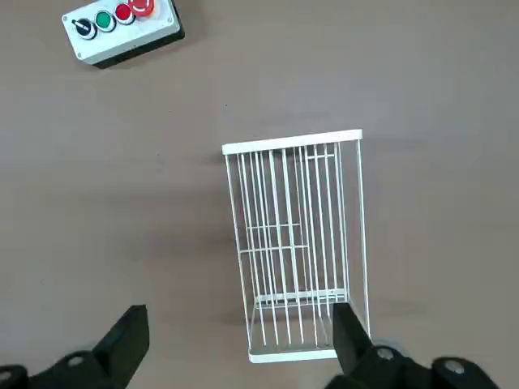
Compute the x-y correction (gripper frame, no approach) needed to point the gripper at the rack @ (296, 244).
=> 7.5 centimeters to the right, 8.8 centimeters down.
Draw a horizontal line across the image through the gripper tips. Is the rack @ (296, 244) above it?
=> Yes.
